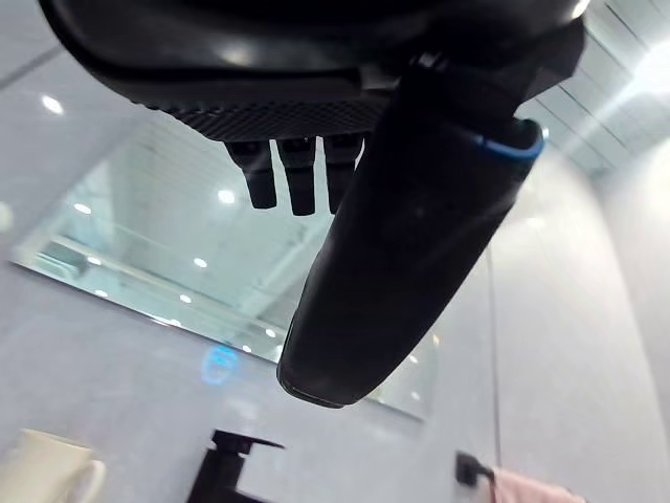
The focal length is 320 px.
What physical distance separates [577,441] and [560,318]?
0.409 metres

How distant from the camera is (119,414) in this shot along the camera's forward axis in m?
0.426

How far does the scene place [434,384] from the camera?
0.744 metres

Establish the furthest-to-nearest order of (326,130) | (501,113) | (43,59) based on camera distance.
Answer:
(43,59) > (326,130) > (501,113)

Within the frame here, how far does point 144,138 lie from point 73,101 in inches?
5.01

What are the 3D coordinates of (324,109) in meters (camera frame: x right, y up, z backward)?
(-0.005, 0.029, -0.061)

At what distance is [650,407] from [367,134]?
1461mm

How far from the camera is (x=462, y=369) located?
0.807 metres

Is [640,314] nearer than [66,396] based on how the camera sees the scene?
No

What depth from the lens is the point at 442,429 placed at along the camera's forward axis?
2.342 feet

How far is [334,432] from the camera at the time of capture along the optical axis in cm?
57.6

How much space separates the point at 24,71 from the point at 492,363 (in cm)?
118.4

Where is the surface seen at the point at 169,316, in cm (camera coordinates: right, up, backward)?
(-29.3, -8.5, -51.1)

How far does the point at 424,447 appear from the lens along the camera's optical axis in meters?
0.669

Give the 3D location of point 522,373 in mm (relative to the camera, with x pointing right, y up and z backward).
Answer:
(470, -301, -876)

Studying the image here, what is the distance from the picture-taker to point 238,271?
23.90 inches

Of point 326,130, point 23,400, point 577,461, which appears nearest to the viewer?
point 326,130

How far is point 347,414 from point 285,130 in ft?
2.031

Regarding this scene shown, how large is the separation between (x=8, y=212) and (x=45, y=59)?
344mm

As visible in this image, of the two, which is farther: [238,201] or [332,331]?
[238,201]

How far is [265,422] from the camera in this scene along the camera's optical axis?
521 millimetres

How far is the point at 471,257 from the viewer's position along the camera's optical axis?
0.053m

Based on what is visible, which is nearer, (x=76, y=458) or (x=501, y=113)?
(x=501, y=113)
